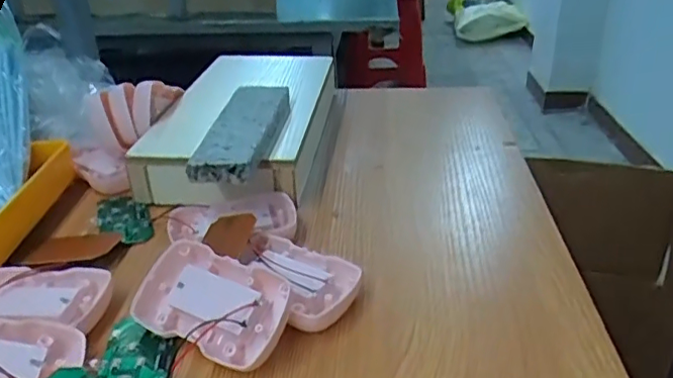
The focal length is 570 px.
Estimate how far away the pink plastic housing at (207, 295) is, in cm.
32.1
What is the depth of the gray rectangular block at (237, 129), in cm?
45.1
